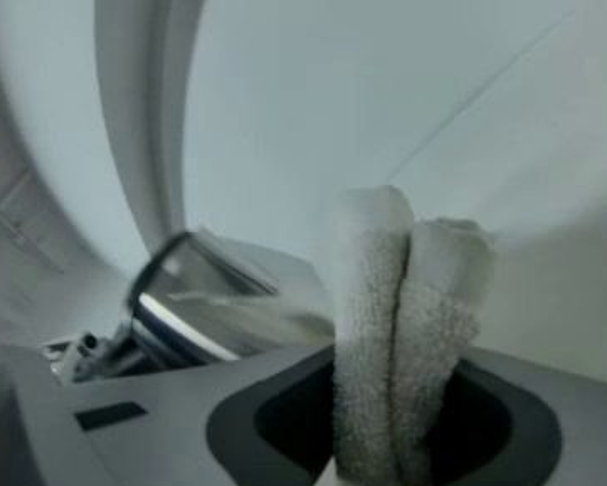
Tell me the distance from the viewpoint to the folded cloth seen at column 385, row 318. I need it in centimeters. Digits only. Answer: 8.4
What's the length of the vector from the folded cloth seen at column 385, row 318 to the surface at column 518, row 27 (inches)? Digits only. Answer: 17.9
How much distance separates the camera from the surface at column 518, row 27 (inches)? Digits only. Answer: 7.9
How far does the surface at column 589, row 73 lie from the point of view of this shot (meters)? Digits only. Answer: 0.101
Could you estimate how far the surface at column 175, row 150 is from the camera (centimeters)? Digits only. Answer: 81.4
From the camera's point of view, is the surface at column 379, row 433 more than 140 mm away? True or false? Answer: False
